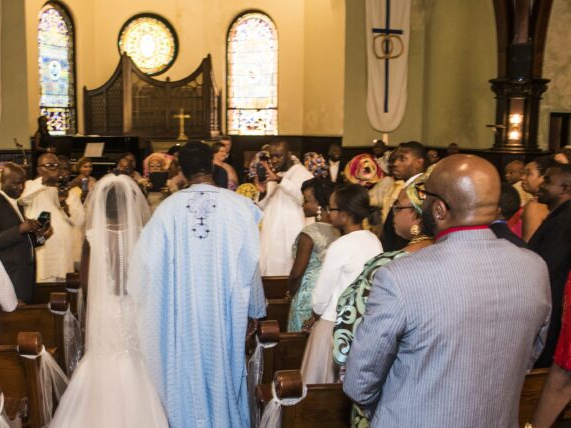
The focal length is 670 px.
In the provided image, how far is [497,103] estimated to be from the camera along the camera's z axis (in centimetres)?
1221

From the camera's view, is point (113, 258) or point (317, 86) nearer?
point (113, 258)

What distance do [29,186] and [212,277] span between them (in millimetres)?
3239

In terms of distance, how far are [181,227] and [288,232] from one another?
2332 mm

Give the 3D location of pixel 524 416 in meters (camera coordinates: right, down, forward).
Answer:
(1.03, 0.89, 3.06)

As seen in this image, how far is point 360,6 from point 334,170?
391cm

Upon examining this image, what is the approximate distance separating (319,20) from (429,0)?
237cm

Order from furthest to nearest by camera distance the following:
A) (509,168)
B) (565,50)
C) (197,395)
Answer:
(565,50) > (509,168) > (197,395)

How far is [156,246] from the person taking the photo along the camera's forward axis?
350 cm

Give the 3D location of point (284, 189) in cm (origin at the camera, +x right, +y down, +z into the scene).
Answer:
(-2, -20, 570)

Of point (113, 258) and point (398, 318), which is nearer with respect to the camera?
point (398, 318)

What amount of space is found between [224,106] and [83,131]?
11.8ft

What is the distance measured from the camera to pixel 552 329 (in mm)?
4075

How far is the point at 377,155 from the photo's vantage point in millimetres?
12033

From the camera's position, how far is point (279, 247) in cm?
579

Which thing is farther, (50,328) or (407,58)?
(407,58)

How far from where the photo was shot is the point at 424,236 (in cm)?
263

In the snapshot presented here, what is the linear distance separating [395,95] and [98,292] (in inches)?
458

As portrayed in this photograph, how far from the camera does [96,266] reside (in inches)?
139

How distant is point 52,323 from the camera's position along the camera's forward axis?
165 inches

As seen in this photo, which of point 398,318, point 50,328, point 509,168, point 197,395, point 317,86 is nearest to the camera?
point 398,318

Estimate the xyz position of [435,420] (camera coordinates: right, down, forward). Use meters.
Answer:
(0.42, 0.58, 1.95)

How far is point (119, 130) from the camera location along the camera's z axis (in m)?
14.9
